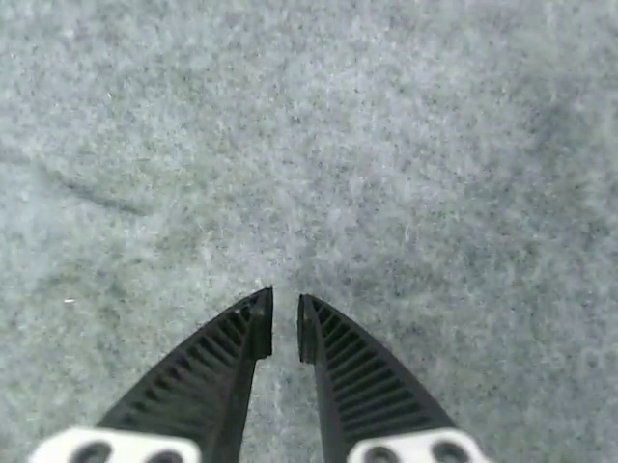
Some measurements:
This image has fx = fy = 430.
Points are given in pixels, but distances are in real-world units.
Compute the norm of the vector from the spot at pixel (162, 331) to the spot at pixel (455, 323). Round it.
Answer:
Roughly 0.10 metres.
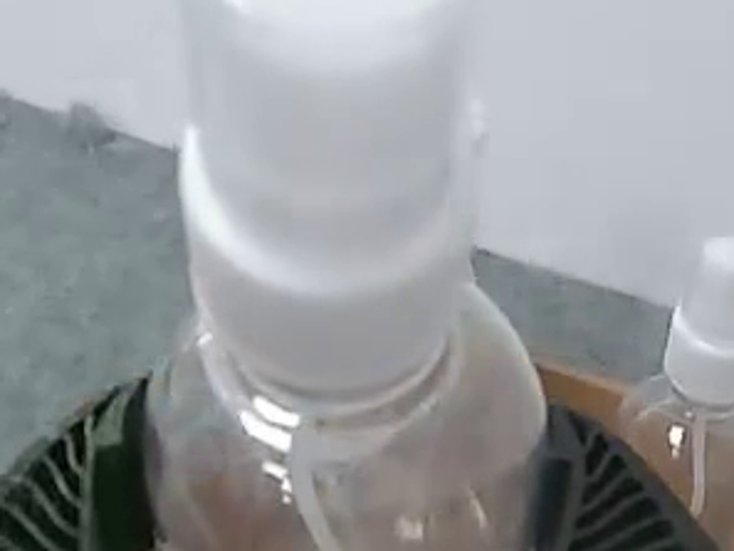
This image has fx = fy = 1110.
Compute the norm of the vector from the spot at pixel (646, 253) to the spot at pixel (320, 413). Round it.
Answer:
Roughly 0.43 metres.
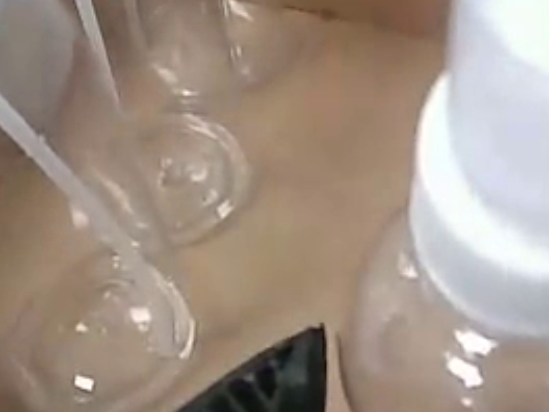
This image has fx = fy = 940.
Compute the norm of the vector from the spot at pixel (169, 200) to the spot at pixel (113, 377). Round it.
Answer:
Roughly 0.05 metres.
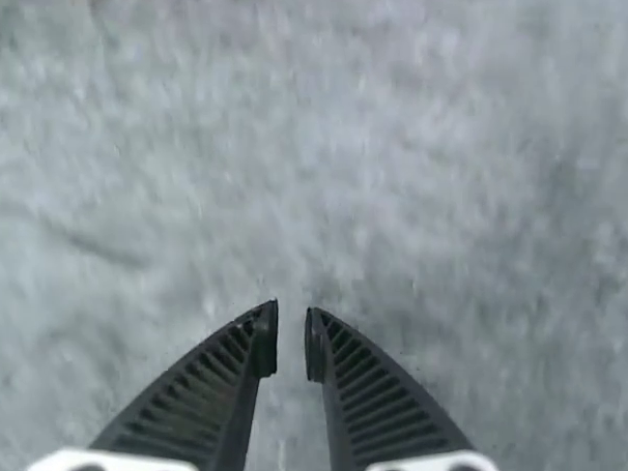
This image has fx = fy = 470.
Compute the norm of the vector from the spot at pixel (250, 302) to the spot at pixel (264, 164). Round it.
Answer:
Roughly 0.05 metres.
